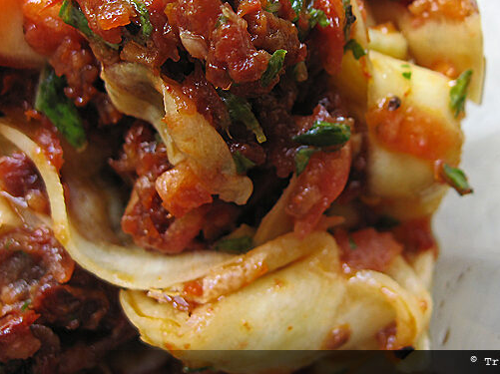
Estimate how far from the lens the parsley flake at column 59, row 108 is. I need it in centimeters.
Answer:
13.0 centimetres
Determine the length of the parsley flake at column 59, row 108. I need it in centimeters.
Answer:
1.3 centimetres
